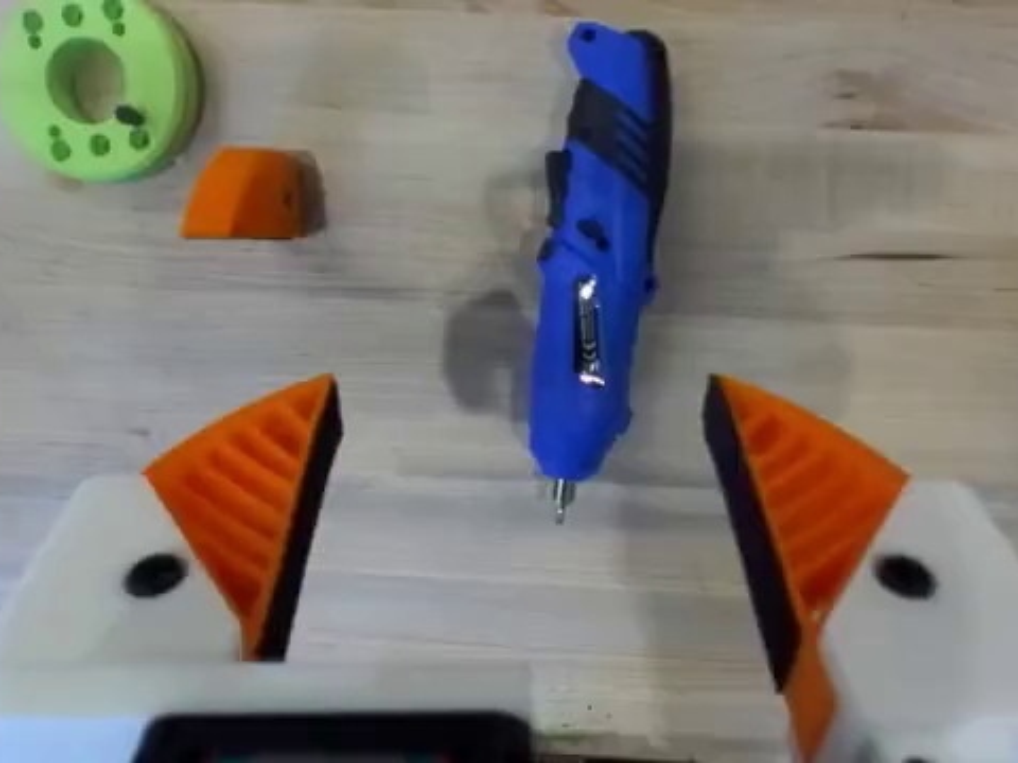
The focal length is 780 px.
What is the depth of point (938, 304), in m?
0.377
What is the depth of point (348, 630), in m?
0.418
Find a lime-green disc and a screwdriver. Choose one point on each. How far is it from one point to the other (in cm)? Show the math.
Lime-green disc: pixel (100, 85), depth: about 37.0 cm
Screwdriver: pixel (599, 253), depth: about 33.8 cm
Offset in the image plane: about 24.9 cm
Depth offset = 37.0 - 33.8 = 3.2 cm
Straight-line distance = sqrt(offset in the image plane^2 + depth offset^2) = sqrt(24.9^2 + 3.2^2) = 25.1 cm
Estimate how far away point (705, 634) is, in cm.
41.2
